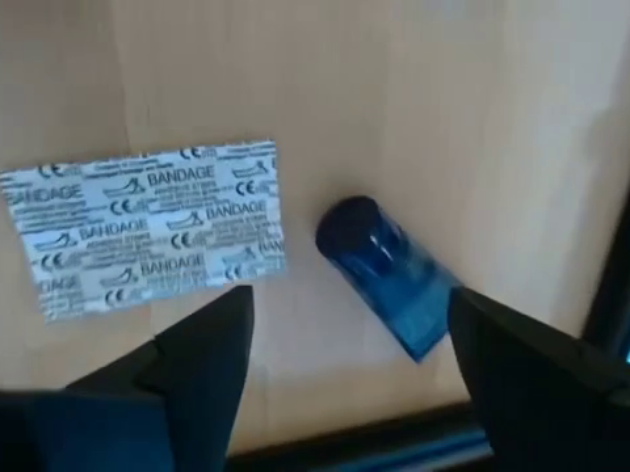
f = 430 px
> Which horizontal direction in the frame leads the printed bandage sachet to the small blue tube?
right
> Is the gripper opening of 6.8 cm wide enough to fit around the small blue tube?
yes
